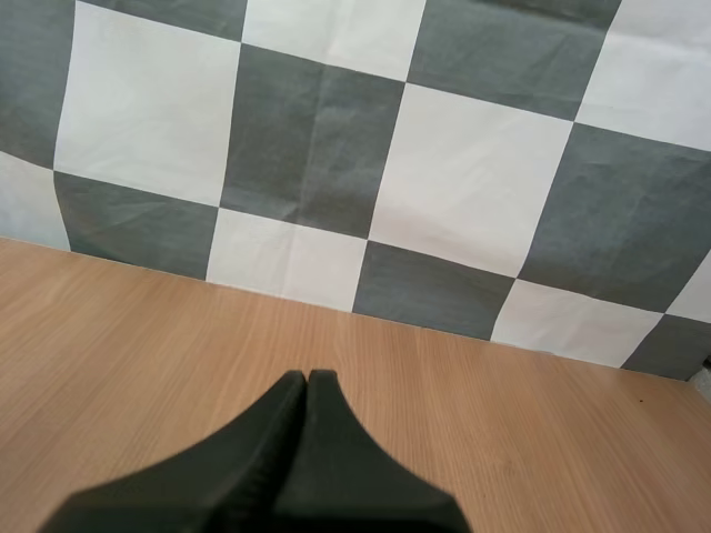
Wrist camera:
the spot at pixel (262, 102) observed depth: 40.8 cm.
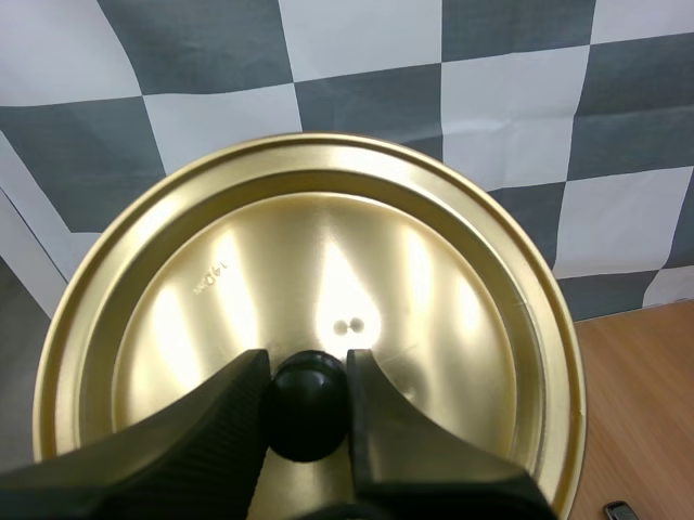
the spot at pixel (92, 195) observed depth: 47.0 cm.
